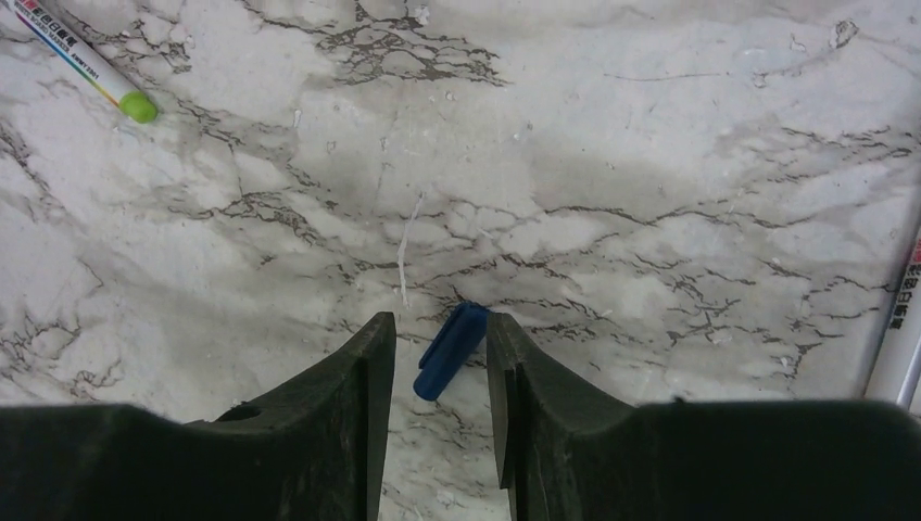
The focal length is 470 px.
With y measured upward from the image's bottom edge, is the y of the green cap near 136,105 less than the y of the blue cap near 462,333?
no
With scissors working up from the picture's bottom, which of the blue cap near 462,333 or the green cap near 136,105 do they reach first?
the blue cap
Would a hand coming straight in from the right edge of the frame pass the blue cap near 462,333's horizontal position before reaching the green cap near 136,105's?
yes
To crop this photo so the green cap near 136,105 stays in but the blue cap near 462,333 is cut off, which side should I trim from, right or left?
right
